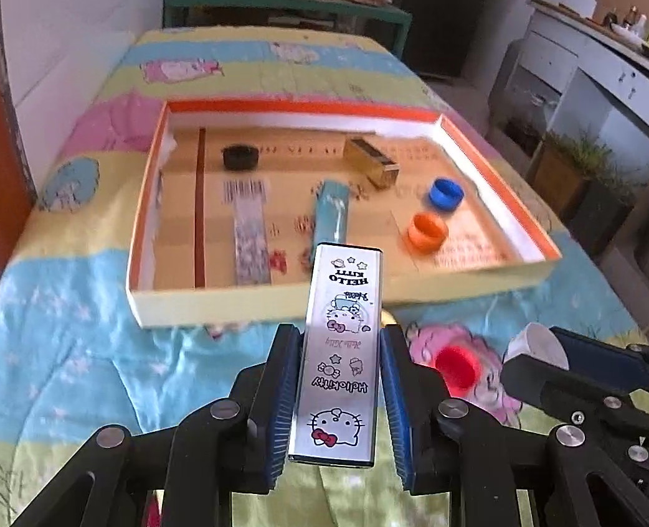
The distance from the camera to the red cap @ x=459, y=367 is 21.2 cm.
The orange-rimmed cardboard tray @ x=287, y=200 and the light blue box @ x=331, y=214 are 4.1 cm apart.
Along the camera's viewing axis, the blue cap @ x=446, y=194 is 33.0 cm out.
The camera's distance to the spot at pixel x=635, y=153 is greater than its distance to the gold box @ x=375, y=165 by 80.7 cm.
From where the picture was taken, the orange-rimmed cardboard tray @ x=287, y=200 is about 28.8 cm away.
